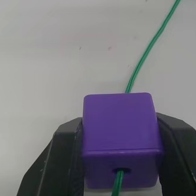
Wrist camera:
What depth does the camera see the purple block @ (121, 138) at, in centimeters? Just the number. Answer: 8
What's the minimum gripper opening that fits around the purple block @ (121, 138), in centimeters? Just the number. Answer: 3
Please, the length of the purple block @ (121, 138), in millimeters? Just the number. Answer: 38
